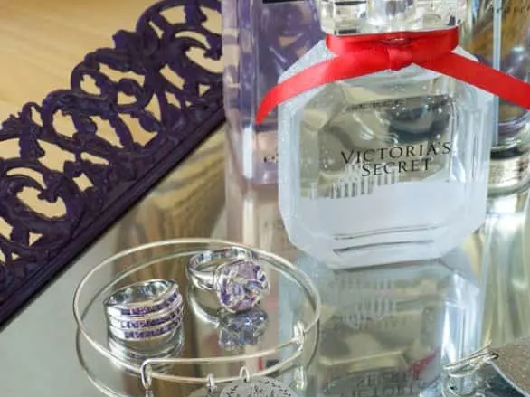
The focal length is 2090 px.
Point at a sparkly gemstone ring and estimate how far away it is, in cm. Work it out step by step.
Location: (230, 278)
Opposite edges: (189, 259), (266, 293)
Size in the image = sqrt((266 - 189)**2 + (293 - 259)**2) = 84 px
Actual size ~ 2.5 cm
Depth = focal length * actual size / size in the image = 2090 * 2.5 / 84 = 62.2 cm
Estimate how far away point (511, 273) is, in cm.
63.0
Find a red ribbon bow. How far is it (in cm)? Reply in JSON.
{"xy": [398, 59], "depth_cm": 58.2}
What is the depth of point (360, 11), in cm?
56.9
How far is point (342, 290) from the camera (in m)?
0.620
